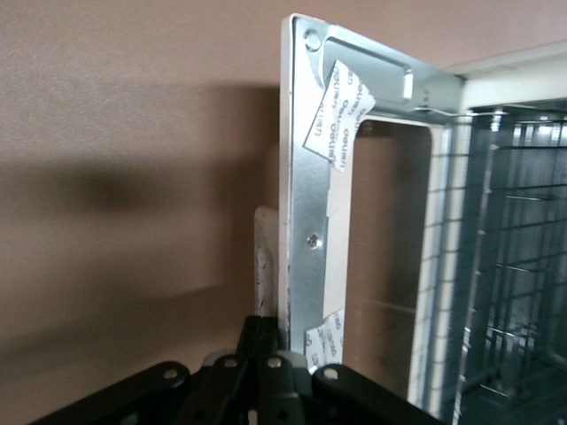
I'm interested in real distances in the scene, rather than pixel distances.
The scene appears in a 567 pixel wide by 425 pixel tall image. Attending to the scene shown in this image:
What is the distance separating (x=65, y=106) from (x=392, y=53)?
0.157 metres

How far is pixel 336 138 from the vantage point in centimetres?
13.8

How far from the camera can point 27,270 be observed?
16.6 cm

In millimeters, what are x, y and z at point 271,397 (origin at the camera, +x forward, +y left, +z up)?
(84, 4, -46)

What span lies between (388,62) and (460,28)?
0.554ft

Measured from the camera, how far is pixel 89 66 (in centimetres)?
16.3

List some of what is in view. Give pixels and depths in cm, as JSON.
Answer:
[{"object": "handle strip", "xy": [265, 258], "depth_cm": 16.2}, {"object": "door", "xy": [306, 204], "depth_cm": 13.4}]

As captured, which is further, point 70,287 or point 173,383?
point 70,287

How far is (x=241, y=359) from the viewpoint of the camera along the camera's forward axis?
110 millimetres

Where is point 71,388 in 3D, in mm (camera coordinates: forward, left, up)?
(185, 118, -96)

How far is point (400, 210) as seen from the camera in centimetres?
25.4

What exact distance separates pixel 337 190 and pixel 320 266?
1.29 inches

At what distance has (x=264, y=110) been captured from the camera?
0.208 m

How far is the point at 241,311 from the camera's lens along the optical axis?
8.87 inches

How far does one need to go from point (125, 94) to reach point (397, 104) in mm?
137

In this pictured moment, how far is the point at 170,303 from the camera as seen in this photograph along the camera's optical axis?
0.202 m

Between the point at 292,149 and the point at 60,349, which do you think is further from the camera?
the point at 60,349

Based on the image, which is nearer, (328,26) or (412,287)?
(328,26)
